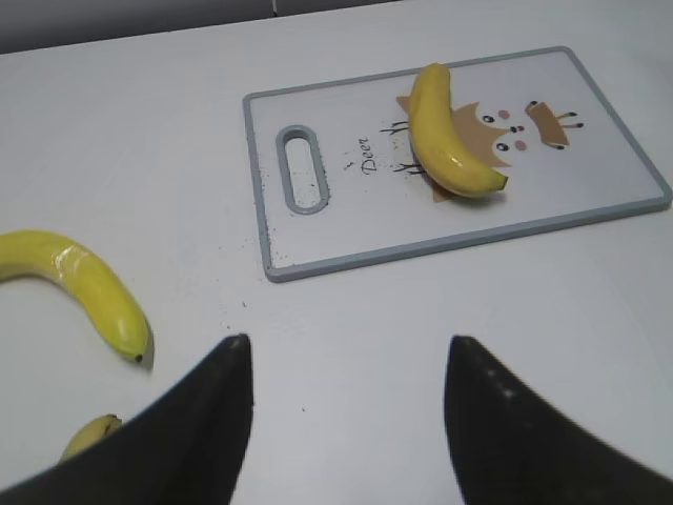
**Question:** Depth estimate for point <237, 403>, please.
(A) 0.21 m (B) 0.05 m (C) 0.10 m
**Answer:** (C)

**Question:** Is the camera closer to point <498, 374> than to point <525, 194>?
(A) Yes (B) No
**Answer:** (A)

**Question:** Which has more distance from the camera: point <233, 145> or point <391, 408>?
(A) point <233, 145> (B) point <391, 408>
**Answer:** (A)

**Question:** Let me know the depth of point <355, 103>.
(A) 0.32 m (B) 0.53 m
**Answer:** (B)

**Question:** Estimate the distance from the camera to point <605, 120>.
(A) 0.49 m (B) 0.76 m (C) 0.32 m
**Answer:** (A)

**Question:** Report the point-to-point distance between point <498, 374> and point <355, 103>.
(A) 0.46 m (B) 0.77 m
**Answer:** (A)

